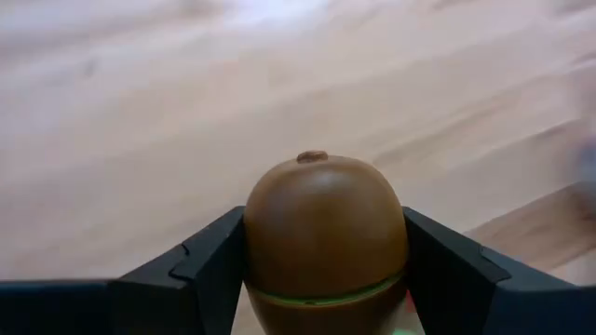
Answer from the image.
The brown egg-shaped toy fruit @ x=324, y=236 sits 3.0 cm from the gripper's fingertips.
